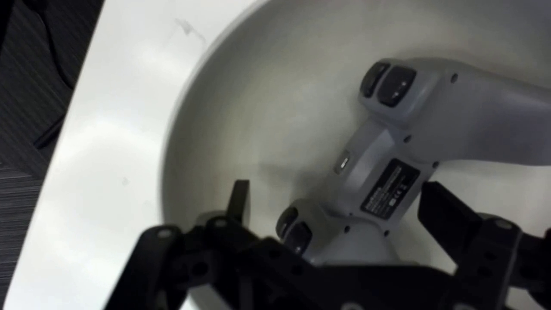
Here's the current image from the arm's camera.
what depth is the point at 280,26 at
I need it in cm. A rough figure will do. Maybe 14 centimetres.
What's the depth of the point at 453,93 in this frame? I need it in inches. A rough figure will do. Depth: 5 inches.
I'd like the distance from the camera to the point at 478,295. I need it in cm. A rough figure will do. Estimated at 7 centimetres.
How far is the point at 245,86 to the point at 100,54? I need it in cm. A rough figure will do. Looks like 9 centimetres.
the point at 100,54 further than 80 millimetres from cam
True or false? True.
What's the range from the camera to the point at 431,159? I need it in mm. The point at 431,159 sits about 150 millimetres away.
